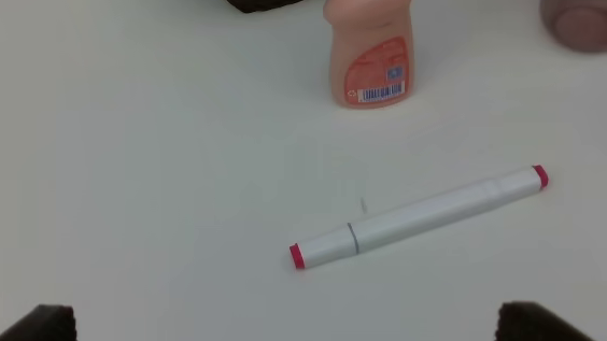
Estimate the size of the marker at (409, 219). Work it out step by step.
Actual size ≈ 15.6 cm
Edge pixels: (292, 259), (547, 174)
Size in pixels = √((547 - 292)² + (259 - 174)²) = 269 px
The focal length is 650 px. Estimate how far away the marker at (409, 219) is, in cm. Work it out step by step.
Depth = focal length × actual size / size in pixels = 650 × 15.6 / 269 = 37.7 cm
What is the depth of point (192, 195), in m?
0.422
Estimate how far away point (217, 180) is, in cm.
42.6
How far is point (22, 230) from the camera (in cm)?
42.2
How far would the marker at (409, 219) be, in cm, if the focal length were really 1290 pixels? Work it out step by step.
Depth = focal length × actual size / size in pixels = 1290 × 15.6 / 269 = 74.8 cm
